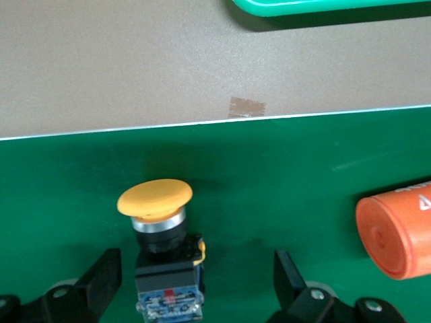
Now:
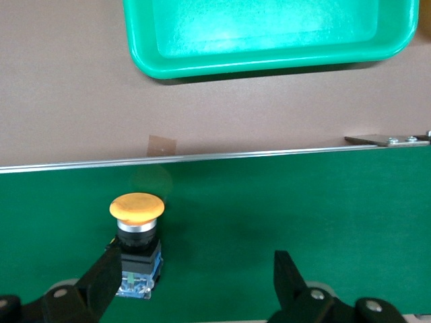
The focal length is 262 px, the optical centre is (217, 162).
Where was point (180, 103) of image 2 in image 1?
[273, 56]
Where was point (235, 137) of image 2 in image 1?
[338, 99]
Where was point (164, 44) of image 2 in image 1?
out of view
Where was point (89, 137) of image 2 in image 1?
[152, 101]
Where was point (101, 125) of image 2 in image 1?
[169, 84]
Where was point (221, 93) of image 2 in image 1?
[324, 42]
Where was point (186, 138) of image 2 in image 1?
[278, 100]
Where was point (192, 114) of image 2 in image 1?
[287, 69]
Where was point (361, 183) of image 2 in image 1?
out of view
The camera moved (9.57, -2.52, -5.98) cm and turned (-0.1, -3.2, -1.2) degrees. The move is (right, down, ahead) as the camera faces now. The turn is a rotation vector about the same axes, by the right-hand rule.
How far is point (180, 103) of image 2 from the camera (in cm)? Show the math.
Same point in image 1: (273, 56)
Lens distortion: small
Without the rotation = (273, 56) rotated by (0.1, 3.2, 1.2) degrees = (291, 55)
Parallax in x = 291 − 180 = 111 px
Pixels from centre = 291 − 217 = 74 px
Depth = (focal length × move right − pixels from centre × move ahead) ÷ parallax = (262 × 9.57 − 74 × (-5.98)) ÷ 111 = (2507.34 − (-442.52)) ÷ 111 = 2949.86 ÷ 111 = 26.6 cm
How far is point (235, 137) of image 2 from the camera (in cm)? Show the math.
Same point in image 1: (338, 99)
Lens distortion: small
Without the rotation = (338, 99) rotated by (0.1, 3.2, 1.2) degrees = (358, 100)
Parallax in x = 358 − 235 = 123 px
Pixels from centre = 358 − 217 = 141 px
Depth = (focal length × move right − pixels from centre × move ahead) ÷ parallax = (262 × 9.57 − 141 × (-5.98)) ÷ 123 = (2507.34 − (-843.18)) ÷ 123 = 3350.52 ÷ 123 = 27.2 cm
